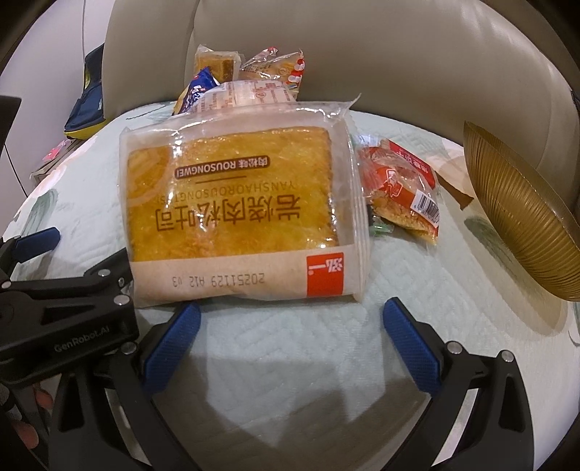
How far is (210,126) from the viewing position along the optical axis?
91 millimetres

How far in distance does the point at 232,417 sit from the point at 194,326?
0.05 m

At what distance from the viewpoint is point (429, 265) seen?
0.12 m

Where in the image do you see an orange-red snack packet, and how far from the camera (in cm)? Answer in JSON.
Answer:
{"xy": [402, 196], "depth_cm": 12.9}

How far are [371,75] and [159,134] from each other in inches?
10.44

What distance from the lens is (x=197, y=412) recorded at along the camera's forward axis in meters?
0.07

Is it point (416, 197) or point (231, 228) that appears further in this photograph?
point (416, 197)

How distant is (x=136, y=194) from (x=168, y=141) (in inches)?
1.17

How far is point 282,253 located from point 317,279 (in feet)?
0.06

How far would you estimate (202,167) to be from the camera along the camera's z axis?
8.9 cm

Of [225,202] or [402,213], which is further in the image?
[402,213]

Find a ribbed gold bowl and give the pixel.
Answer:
[518,217]

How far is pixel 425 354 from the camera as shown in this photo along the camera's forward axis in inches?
2.51

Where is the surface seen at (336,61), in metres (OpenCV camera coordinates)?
(0.055, -0.231, 0.208)

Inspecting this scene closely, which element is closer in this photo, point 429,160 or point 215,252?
point 215,252

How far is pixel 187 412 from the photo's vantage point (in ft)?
0.24

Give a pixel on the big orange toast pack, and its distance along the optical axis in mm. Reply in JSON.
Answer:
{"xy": [236, 214], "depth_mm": 91}

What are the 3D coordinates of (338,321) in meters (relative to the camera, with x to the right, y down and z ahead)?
(0.023, 0.040, 0.108)

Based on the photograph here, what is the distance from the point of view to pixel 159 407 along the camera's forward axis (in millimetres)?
72

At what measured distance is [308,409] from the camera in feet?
0.26
